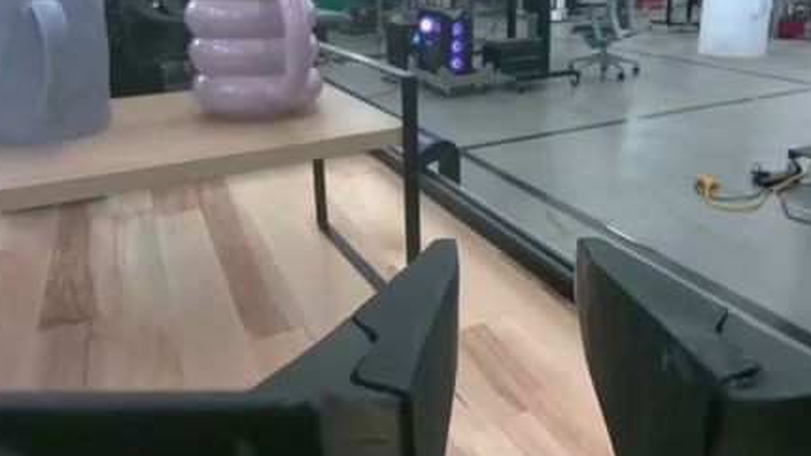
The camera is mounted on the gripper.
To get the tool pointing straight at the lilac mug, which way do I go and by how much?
Left: 5.6 in, up: 0.1 in.

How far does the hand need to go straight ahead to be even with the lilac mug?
11.7 in.

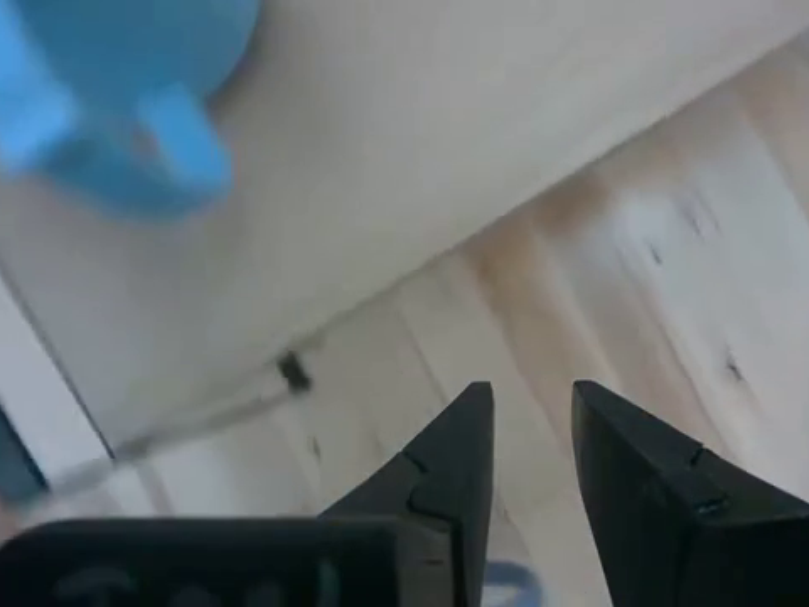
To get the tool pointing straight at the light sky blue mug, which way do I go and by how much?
Left: 3.4 in, up: 2.4 in.

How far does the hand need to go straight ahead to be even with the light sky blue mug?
0.6 in.

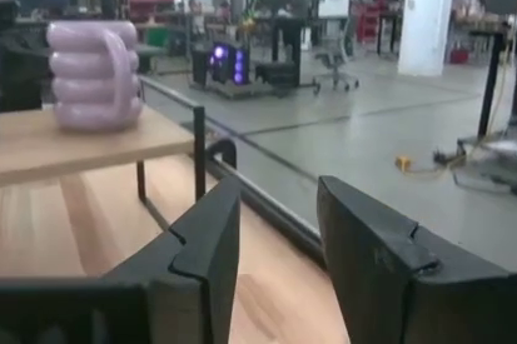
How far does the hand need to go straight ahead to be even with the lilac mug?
11.2 in.

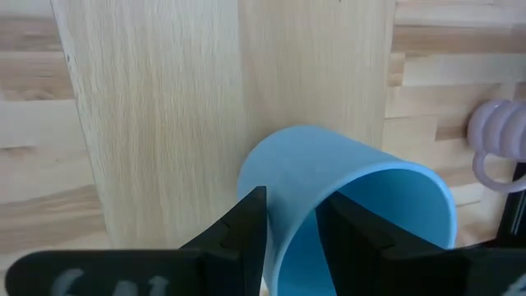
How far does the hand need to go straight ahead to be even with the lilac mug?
10.4 in.

